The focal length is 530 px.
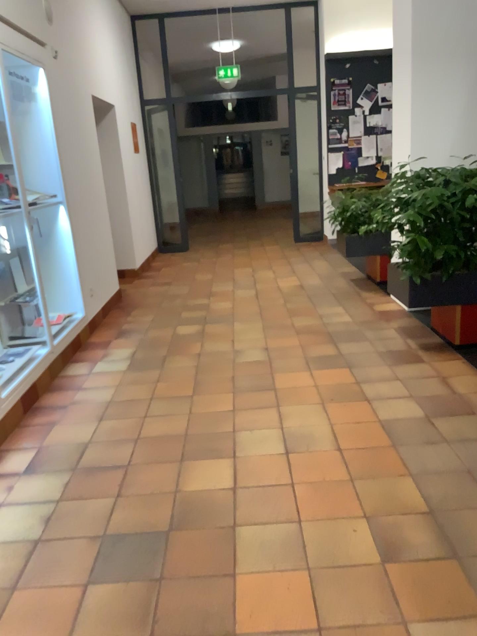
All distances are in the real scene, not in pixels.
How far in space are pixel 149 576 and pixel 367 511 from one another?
2.77ft

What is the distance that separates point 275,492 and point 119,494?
668 mm

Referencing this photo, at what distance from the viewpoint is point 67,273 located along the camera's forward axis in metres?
4.48

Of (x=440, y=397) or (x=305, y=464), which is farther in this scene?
(x=440, y=397)

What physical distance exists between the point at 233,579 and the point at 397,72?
383 cm

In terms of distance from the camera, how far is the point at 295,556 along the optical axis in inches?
72.6

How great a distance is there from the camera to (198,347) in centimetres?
400

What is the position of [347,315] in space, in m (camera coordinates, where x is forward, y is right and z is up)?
(4.47, 0.93, -0.04)

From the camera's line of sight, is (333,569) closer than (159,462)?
Yes

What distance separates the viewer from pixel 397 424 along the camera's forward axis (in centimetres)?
266

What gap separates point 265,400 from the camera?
3.06 meters

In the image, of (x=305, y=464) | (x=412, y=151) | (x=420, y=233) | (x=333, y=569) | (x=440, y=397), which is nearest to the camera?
(x=333, y=569)

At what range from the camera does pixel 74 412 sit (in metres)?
3.07

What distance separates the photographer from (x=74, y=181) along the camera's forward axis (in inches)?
189

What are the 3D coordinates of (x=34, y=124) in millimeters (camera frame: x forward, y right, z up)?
(4027, -1535, 1415)

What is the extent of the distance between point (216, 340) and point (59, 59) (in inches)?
105

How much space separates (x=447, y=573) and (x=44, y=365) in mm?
2758

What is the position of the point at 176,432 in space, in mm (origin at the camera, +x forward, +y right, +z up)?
(2766, -318, -631)

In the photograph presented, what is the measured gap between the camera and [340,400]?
9.78 feet

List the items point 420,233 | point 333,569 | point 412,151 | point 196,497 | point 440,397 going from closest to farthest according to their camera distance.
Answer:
point 333,569 → point 196,497 → point 440,397 → point 420,233 → point 412,151

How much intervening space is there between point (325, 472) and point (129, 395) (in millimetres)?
1423

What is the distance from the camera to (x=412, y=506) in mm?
2047

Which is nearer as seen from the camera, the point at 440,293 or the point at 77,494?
the point at 77,494
